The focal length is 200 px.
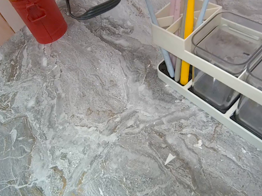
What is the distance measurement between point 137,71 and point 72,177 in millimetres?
225

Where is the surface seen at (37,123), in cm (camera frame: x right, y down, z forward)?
(-18.8, 4.7, 40.5)

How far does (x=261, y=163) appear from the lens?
0.27m

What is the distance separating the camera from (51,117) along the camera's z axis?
0.40 metres

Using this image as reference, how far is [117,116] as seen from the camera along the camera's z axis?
37.0 cm

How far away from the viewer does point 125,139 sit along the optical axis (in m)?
0.34

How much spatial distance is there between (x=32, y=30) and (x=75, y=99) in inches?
9.07

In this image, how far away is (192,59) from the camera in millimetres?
283

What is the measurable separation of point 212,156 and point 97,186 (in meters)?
0.18

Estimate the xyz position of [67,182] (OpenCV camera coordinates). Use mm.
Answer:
(-102, 128, 321)

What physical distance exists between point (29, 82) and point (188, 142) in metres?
0.38

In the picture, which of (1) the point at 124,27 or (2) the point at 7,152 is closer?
(2) the point at 7,152

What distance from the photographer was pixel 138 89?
0.39m

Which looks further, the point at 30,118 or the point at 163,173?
the point at 30,118

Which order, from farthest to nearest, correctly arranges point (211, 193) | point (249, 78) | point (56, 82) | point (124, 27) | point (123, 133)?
1. point (124, 27)
2. point (56, 82)
3. point (123, 133)
4. point (211, 193)
5. point (249, 78)

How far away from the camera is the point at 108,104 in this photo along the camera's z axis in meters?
0.39

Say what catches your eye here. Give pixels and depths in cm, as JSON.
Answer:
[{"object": "toothbrush holder", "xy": [169, 43], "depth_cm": 30.2}]

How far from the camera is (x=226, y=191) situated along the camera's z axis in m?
0.26
